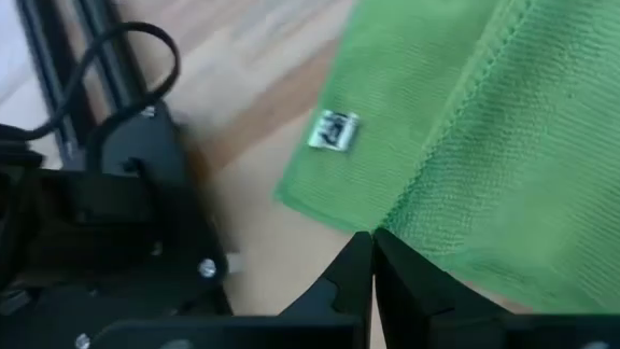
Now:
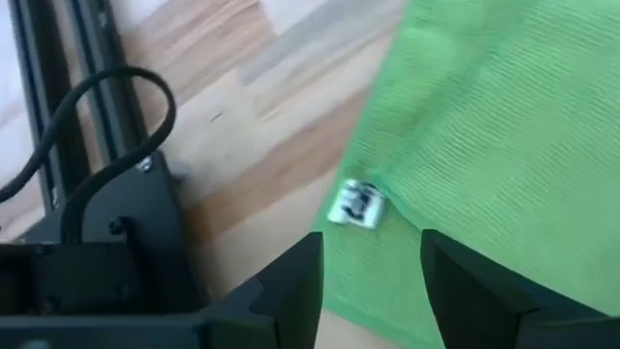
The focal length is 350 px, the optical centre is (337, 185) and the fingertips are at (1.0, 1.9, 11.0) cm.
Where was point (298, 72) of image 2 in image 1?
[279, 27]
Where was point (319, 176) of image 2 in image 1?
[299, 114]
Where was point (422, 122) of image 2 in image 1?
[386, 60]
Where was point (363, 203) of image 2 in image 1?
[337, 130]
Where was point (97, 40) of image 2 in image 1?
[96, 6]
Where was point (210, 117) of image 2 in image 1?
[204, 71]
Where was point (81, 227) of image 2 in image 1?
[100, 163]
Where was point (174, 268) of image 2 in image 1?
[182, 197]
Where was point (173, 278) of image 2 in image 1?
[181, 206]
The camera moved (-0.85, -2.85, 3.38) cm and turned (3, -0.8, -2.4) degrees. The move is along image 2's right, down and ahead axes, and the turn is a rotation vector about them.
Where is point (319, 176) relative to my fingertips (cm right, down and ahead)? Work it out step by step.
Same point in image 1: (299, 114)
Lens distortion: small
Corrected for the turn = (299, 114) rotated by (-3, 0.8, 2.4) degrees = (307, 132)
Shift in y = 132 - 176 = -44 px
Pixels from centre = 132 - 185 = -53 px
Depth = (focal length * move down - pixels from centre * move ahead) / shift = (350 * (-2.85) - (-53) * 3.38) / (-44) = (-997.5 - (-179.14)) / (-44) = -818.36 / (-44) = 18.6 cm
Right of the camera = (x - centre x) * depth / focal length = (319 - 337) * 18.6 / 350 = -1.0 cm
Down from the camera = (y - centre y) * depth / focal length = (176 - 185) * 18.6 / 350 = -0.5 cm
Offset = (right, down, depth) - fingertips = (-1.0, -0.5, 18.6) - (1.0, 1.9, 11.0) = (-2.0, -2.4, 7.6) cm
Would closing now pinch that exact spot? no
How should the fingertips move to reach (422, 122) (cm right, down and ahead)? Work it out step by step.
Same point in image 1: (386, 60)
Lens distortion: small
Corrected for the turn = (386, 60) rotated by (-3, 0.8, 2.4) degrees = (395, 82)
Shift in y = 82 - 122 = -40 px
Pixels from centre = 82 - 185 = -103 px
Depth = (focal length * move down - pixels from centre * move ahead) / shift = (350 * (-2.85) - (-103) * 3.38) / (-40) = (-997.5 - (-348.14)) / (-40) = -649.36 / (-40) = 16.2 cm
Right of the camera = (x - centre x) * depth / focal length = (422 - 337) * 16.2 / 350 = 3.9 cm
Down from the camera = (y - centre y) * depth / focal length = (122 - 185) * 16.2 / 350 = -2.9 cm
Offset = (right, down, depth) - fingertips = (3.9, -2.9, 16.2) - (1.0, 1.9, 11.0) = (2.9, -4.8, 5.2) cm
Would closing now pinch that exact spot? no
